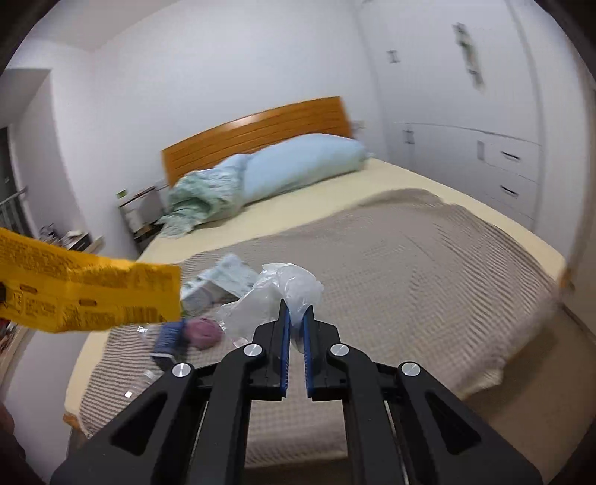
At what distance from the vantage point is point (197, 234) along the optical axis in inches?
47.15

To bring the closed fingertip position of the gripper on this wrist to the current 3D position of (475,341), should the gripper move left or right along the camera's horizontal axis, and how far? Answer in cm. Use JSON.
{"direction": "right", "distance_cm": 35.0}

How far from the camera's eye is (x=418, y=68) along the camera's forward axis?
3.708 feet

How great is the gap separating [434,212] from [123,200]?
2.227m

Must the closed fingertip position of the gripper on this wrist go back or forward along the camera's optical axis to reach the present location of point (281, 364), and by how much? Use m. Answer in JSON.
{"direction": "back", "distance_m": 0.057}

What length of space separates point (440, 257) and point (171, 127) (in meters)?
2.245

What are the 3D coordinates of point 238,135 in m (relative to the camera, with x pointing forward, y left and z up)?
(1.816, 0.511, 1.002)

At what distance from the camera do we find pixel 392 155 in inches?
81.94

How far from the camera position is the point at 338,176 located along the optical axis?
57.65 inches

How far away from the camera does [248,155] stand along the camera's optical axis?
59.99 inches

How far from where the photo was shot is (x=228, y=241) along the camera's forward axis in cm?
101.1

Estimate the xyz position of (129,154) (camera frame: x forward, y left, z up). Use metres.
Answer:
(1.654, 1.629, 0.919)

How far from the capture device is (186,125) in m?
1.710

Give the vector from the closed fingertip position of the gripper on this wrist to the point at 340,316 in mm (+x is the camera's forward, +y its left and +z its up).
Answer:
(369, -98, -116)

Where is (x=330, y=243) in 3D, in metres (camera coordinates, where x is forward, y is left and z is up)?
(0.776, -0.116, 0.018)

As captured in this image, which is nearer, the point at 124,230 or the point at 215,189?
the point at 215,189

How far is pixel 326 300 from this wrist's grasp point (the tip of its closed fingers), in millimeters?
439

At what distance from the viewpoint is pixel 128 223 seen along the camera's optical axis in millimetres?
1611

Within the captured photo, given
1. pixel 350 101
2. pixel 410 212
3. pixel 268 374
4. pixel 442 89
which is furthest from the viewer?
pixel 350 101

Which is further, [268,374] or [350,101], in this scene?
[350,101]

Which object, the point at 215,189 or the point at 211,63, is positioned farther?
the point at 211,63

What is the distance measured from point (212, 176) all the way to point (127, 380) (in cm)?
112.2

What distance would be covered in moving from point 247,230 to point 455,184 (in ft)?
4.823

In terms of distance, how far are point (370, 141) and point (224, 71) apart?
5.256ft

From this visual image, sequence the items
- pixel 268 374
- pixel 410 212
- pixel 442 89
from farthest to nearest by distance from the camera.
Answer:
pixel 442 89 → pixel 410 212 → pixel 268 374

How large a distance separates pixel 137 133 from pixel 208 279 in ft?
6.599

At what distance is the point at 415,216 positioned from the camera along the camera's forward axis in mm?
777
